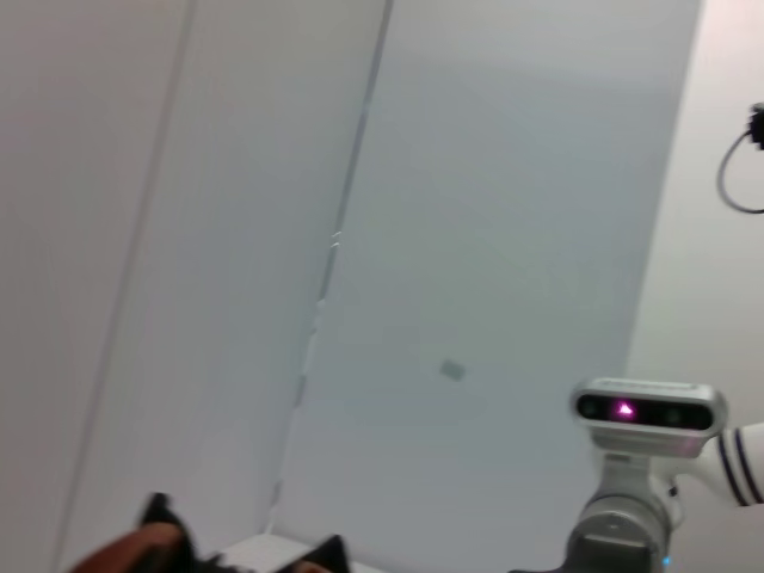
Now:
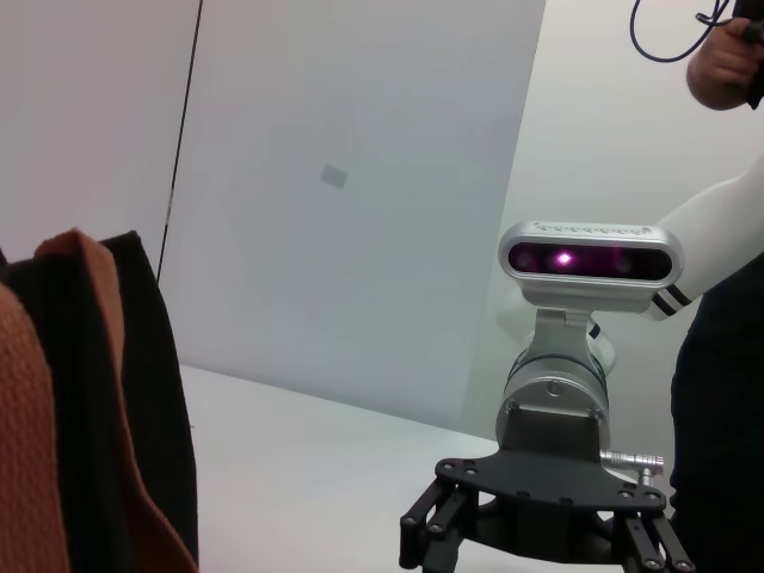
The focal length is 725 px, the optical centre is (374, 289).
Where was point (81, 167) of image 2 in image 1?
[236, 368]
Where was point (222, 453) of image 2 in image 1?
out of view
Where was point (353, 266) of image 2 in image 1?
[468, 454]
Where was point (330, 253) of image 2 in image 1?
[445, 440]
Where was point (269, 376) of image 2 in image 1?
[383, 556]
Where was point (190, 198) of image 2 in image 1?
[319, 382]
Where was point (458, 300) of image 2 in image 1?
[572, 494]
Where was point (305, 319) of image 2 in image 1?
[420, 502]
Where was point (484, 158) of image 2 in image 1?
[595, 359]
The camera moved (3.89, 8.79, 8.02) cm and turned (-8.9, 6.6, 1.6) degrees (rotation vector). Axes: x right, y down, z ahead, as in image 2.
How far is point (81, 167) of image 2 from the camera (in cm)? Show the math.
Same point in image 1: (236, 368)
Lens distortion: small
Without the rotation = (236, 368) rotated by (8.9, -6.6, -1.6) degrees = (149, 261)
Parallax in y = 261 - 167 = 94 px
Pixels from centre = 261 - 289 = -28 px
Depth = (focal length * move down - pixels from centre * move ahead) / parallax = (725 * 8.79 - (-28) * 8.02) / 94 = (6372.75 - (-224.56)) / 94 = 6597.31 / 94 = 70.2 cm
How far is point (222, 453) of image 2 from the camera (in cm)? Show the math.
Same point in image 1: out of view, so can't triangulate
Depth ≈ 65.4 cm
